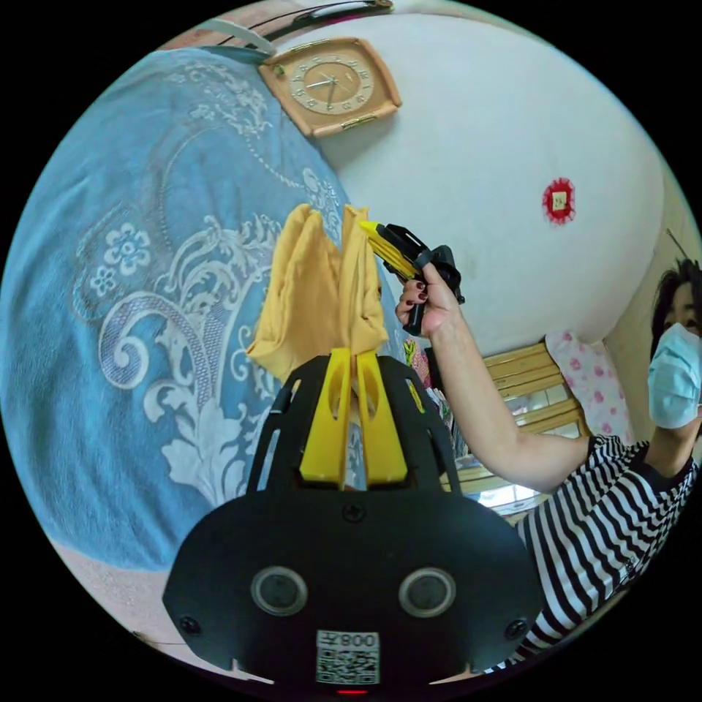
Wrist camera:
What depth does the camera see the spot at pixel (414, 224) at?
~846 millimeters.

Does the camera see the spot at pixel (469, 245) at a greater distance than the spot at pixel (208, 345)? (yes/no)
Yes.

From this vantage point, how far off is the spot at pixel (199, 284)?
~140 millimeters.

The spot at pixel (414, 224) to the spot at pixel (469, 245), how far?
~348 millimeters.

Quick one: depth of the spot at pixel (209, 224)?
~150 millimeters.

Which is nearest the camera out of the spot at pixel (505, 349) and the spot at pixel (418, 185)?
The spot at pixel (418, 185).

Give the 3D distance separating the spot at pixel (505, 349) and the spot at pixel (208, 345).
~2423 millimeters.

